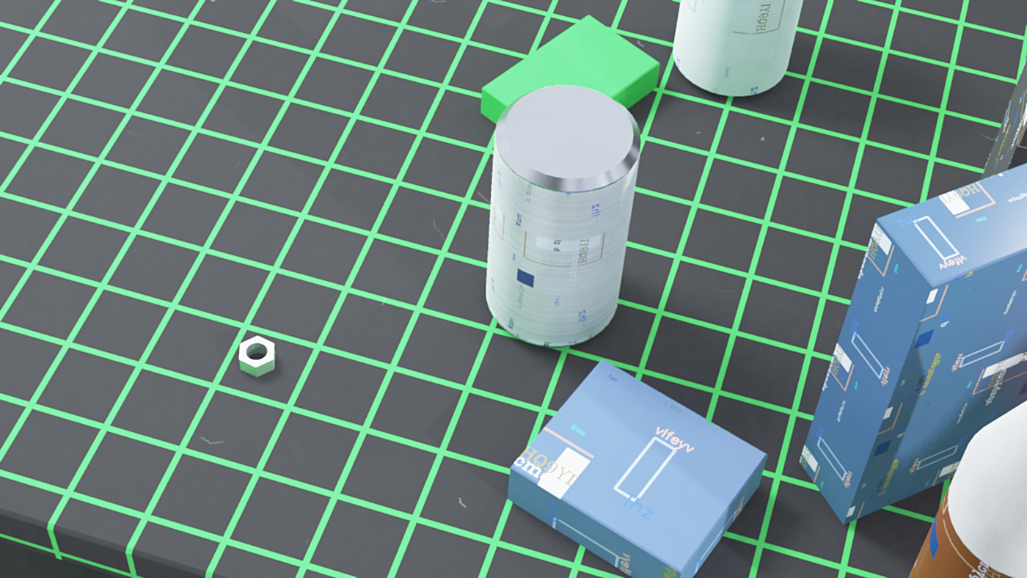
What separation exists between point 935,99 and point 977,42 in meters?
0.057

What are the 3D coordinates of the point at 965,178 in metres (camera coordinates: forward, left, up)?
(0.941, -0.244, 0.060)

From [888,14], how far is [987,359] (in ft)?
1.126

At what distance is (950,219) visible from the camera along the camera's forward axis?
0.684 meters

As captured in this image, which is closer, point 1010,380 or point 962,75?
point 1010,380

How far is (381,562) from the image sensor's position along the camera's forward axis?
0.776m

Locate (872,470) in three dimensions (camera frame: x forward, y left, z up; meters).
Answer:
(0.768, -0.159, -0.080)

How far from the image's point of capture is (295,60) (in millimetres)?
973

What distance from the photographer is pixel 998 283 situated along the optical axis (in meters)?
0.687

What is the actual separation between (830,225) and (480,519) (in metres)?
0.259

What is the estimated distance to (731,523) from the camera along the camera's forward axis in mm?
796

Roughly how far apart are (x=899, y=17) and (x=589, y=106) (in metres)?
0.309

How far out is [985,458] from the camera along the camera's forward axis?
643 millimetres

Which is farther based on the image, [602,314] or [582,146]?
[602,314]

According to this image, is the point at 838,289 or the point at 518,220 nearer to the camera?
the point at 518,220

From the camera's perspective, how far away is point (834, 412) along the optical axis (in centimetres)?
77.1

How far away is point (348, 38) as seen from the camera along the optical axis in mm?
987
